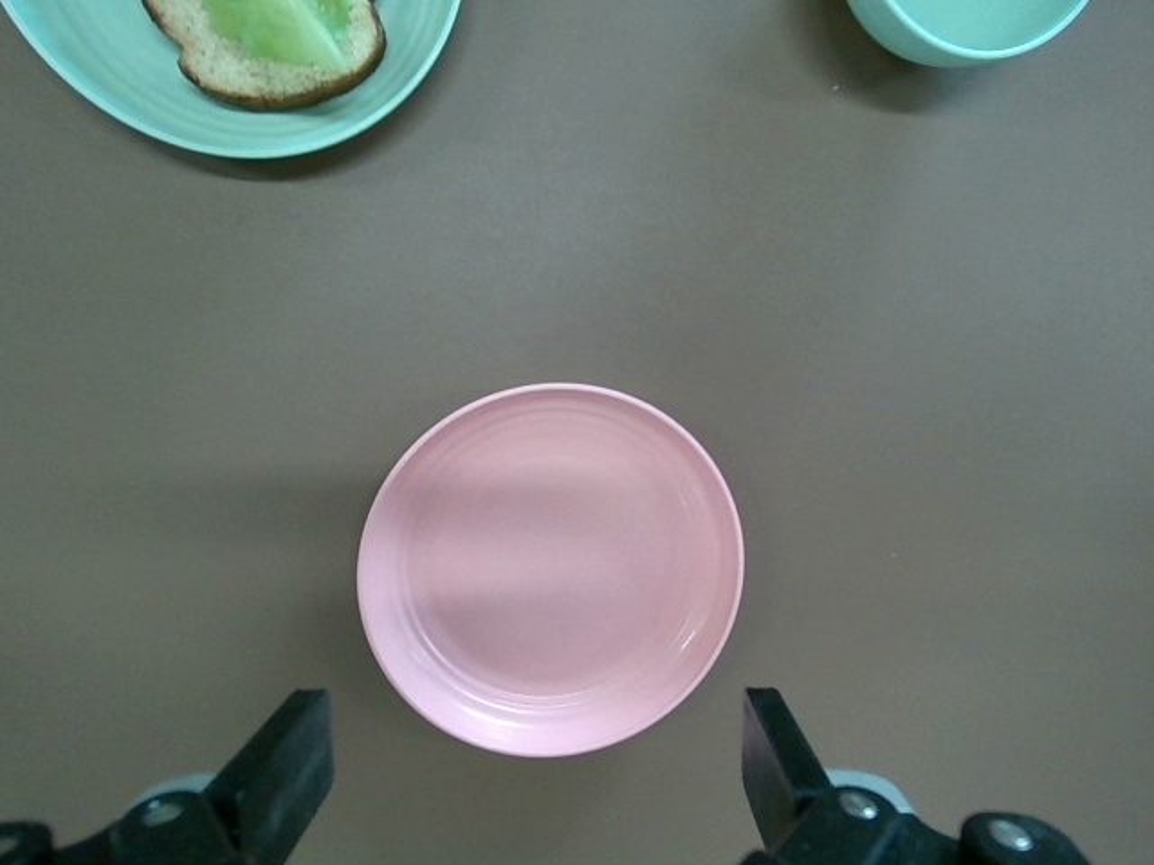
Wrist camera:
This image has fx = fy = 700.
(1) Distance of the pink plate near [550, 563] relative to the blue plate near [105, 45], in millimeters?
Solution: approximately 319 millimeters
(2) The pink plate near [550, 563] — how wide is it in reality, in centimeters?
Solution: approximately 19.7 centimeters
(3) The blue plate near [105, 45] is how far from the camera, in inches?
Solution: approximately 12.2 inches
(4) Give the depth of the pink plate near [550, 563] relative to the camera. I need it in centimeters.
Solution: approximately 38.0 centimeters
